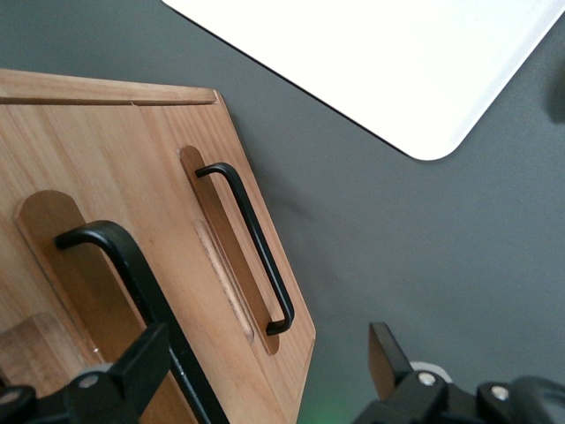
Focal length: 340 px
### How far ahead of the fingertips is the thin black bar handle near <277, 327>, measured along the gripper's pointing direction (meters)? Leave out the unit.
0.156

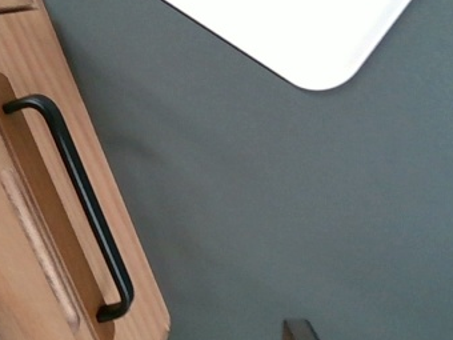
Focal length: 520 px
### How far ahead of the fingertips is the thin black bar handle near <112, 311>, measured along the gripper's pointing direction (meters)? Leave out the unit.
0.199

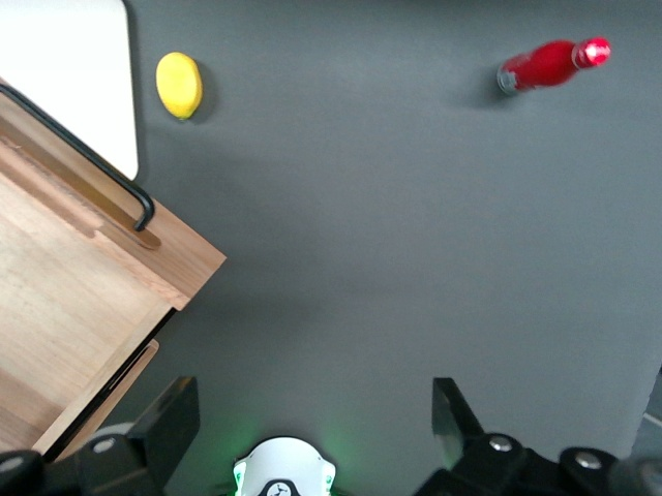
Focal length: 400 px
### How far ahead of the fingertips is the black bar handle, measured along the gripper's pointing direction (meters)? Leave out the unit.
0.206

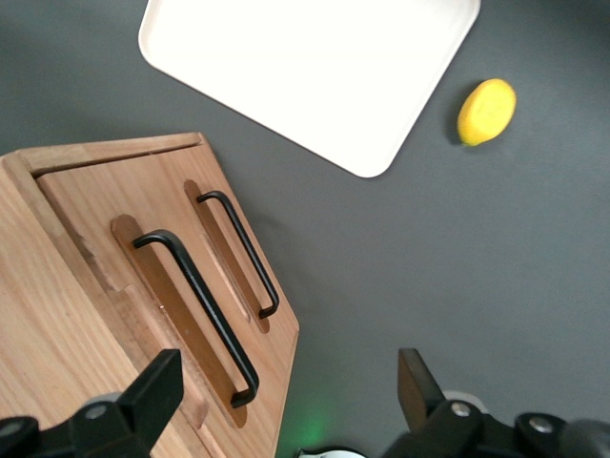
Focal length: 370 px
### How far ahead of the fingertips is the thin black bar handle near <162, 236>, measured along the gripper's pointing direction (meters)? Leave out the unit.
0.128

